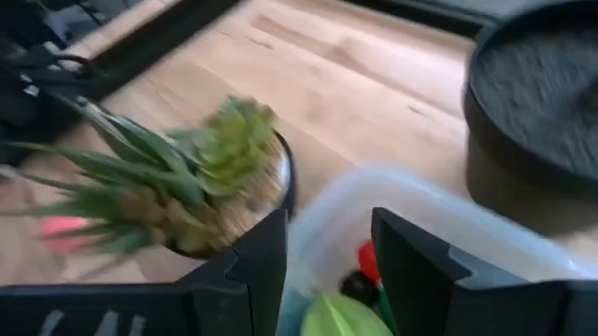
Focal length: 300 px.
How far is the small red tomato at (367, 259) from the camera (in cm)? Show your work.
True size ≈ 2.0 cm
Endpoints: (364, 244), (371, 279)
Apparent size = √((371 − 364)² + (279 − 244)²) = 36 px
Depth = focal length × true size / apparent size = 300 × 2.0 / 36 = 16.7 cm
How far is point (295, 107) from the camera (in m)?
0.303
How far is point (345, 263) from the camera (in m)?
0.172
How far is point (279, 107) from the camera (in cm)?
30.7
